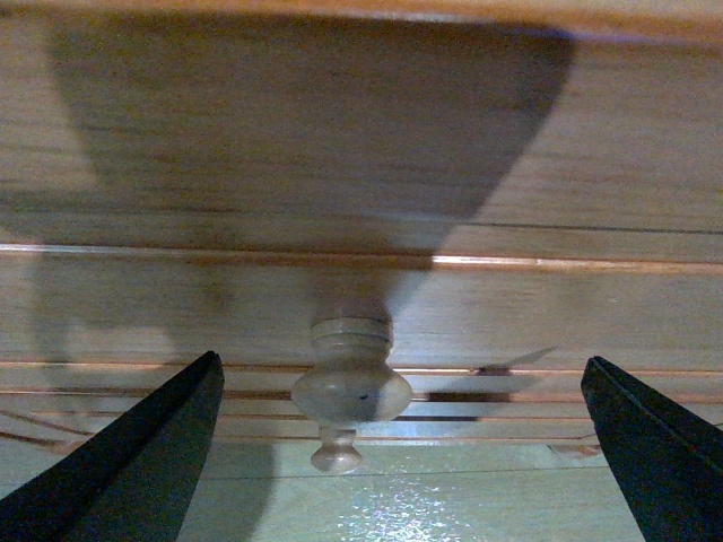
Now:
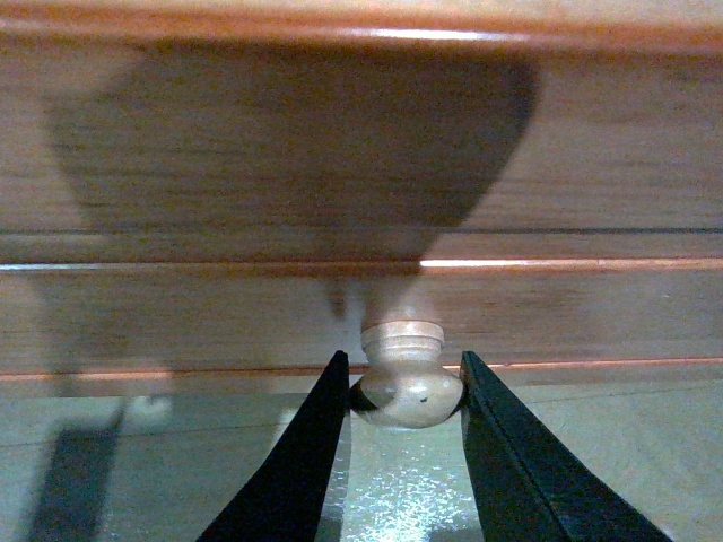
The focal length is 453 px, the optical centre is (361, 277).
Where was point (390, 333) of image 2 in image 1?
moved
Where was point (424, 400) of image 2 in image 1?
moved
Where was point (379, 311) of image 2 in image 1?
moved
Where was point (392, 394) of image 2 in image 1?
moved
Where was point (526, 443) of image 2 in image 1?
on the gripper
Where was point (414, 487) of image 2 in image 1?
out of view
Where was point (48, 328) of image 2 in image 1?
out of view
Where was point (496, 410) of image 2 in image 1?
on the gripper
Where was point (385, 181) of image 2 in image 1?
moved
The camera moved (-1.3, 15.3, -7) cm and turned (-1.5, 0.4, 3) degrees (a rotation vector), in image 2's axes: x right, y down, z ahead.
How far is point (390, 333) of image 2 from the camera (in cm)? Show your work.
Same point in image 1: it moved, so can't triangulate
Depth by eye ≈ 9.2 cm
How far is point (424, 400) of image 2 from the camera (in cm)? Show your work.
Same point in image 1: it moved, so can't triangulate
Depth by eye ≈ 8.5 cm
